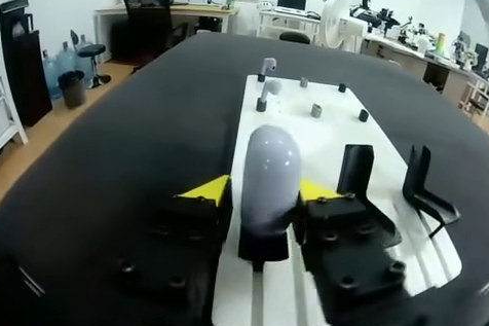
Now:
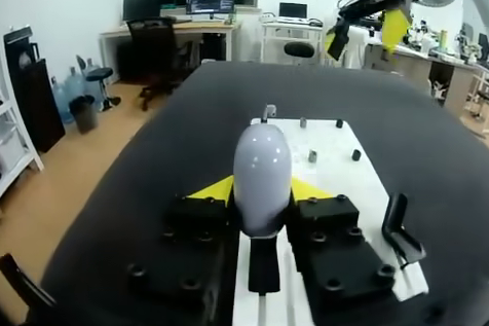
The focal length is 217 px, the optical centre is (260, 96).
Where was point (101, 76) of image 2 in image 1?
[93, 53]
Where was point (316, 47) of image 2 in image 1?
[312, 39]
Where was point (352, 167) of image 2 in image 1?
[359, 127]
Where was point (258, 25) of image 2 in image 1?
[255, 13]
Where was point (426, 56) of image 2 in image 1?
[423, 56]
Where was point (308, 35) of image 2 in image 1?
[305, 27]
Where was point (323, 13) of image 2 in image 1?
[321, 7]
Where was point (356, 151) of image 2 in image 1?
[363, 112]
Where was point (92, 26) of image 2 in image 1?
[89, 2]
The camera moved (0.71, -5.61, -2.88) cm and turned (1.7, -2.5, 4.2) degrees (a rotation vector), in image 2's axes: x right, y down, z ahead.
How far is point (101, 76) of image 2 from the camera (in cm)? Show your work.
Same point in image 1: (93, 53)
Lens distortion: too large to triangulate
Estimated depth ≈ 165.4 cm
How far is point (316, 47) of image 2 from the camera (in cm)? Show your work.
Same point in image 1: (312, 39)
Lens distortion: small
Corrected for the turn = (312, 39) rotated by (-1.7, 2.5, -4.2) degrees = (318, 41)
Parallax in y = 41 - 47 = -6 px, too small to triangulate
Estimated depth ≈ 221.2 cm
